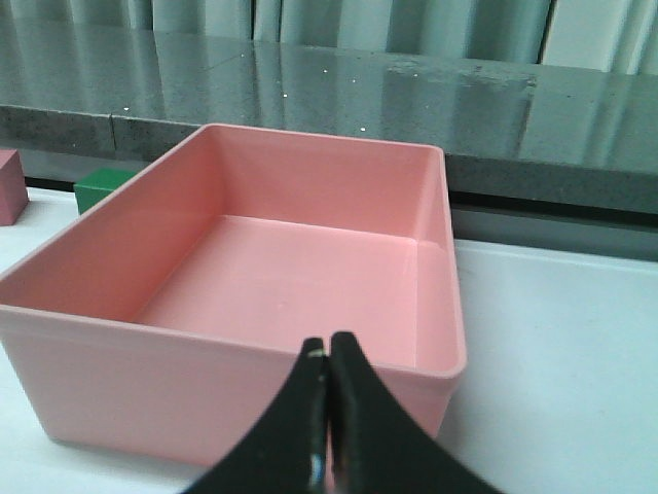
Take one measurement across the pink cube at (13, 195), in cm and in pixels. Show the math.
Real span ≈ 7.3 cm
Edges: (13, 150), (13, 222)
Span in pixels = 222 - 150 = 72 px
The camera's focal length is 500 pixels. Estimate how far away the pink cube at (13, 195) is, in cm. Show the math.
Depth = focal length * real span / span in pixels = 500 * 7.3 / 72 = 50.7 cm
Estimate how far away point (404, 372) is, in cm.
22.0
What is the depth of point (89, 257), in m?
0.32
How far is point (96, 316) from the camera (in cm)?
33.6
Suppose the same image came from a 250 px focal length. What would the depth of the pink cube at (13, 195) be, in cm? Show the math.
Depth = focal length * real span / span in pixels = 250 * 7.3 / 72 = 25.3 cm
